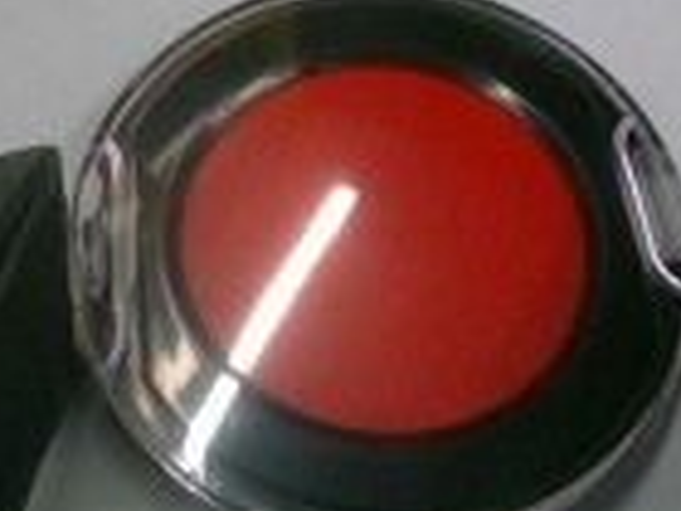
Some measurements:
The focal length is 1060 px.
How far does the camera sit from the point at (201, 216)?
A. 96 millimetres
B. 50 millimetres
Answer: A. 96 millimetres
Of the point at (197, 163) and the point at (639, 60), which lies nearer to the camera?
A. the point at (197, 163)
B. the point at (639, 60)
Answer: A. the point at (197, 163)
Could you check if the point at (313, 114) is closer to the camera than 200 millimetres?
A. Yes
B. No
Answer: A. Yes
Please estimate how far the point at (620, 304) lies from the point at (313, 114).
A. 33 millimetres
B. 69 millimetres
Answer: A. 33 millimetres
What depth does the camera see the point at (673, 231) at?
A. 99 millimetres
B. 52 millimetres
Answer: A. 99 millimetres
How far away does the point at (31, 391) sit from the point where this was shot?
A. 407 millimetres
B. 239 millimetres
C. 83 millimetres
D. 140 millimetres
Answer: C. 83 millimetres
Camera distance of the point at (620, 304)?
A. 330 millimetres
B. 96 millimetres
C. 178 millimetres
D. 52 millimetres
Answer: B. 96 millimetres
